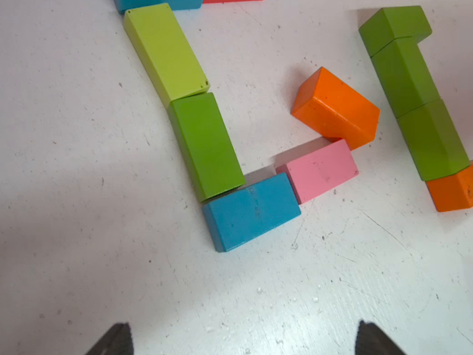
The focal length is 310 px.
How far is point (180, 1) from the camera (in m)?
0.214
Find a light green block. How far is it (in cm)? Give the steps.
Pixel: (172, 65)
Edge pixels: (141, 7), (187, 96)
Apparent span = √((187 − 141)² + (96 − 7)²) = 100 px
Actual span ≈ 6.1 cm
Distance = focal length × actual span / apparent span = 310 × 6.1 / 100 = 18.9 cm
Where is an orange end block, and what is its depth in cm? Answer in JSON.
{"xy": [332, 109], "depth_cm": 22.1}
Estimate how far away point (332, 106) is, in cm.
22.1
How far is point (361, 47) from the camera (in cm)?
29.7
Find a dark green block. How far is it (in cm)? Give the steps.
Pixel: (196, 118)
Edge pixels: (187, 96), (222, 193)
Apparent span = √((222 − 187)² + (193 − 96)²) = 103 px
Actual span ≈ 6.0 cm
Distance = focal length × actual span / apparent span = 310 × 6.0 / 103 = 18.1 cm
